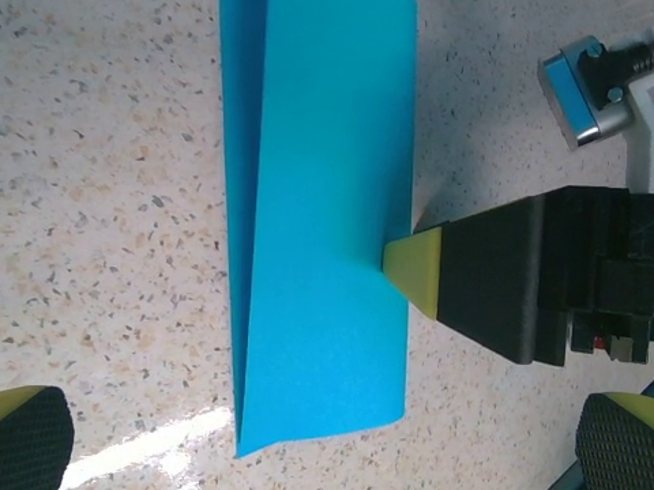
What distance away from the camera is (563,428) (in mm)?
442

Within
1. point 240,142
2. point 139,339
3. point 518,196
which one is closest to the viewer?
point 139,339

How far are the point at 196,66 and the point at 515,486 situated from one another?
361 mm

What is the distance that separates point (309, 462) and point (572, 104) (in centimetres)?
19.2

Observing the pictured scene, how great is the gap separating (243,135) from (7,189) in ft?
0.286

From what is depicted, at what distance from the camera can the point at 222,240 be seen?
0.677ft

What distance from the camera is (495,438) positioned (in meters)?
0.365

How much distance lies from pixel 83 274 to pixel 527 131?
31.3 cm

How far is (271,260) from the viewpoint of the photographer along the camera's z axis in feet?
0.705

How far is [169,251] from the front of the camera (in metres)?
0.191

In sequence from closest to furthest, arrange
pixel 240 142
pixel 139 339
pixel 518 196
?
pixel 139 339, pixel 240 142, pixel 518 196

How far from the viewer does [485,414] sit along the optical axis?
0.354 metres

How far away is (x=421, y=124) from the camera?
28.9 centimetres

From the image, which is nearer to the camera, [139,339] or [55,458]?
[55,458]

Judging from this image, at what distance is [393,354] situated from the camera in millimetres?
255

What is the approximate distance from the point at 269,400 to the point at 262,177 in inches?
3.62

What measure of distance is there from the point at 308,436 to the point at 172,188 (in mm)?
123

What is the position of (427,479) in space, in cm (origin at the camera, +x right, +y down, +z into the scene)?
(5.8, 13.6, 31.3)

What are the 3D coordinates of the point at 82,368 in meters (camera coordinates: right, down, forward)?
(-0.080, 0.040, 0.173)

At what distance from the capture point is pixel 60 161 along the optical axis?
0.536ft

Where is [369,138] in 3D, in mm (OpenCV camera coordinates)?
(19, -48, 236)

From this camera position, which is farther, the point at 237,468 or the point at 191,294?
the point at 237,468

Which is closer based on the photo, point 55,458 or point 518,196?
point 55,458
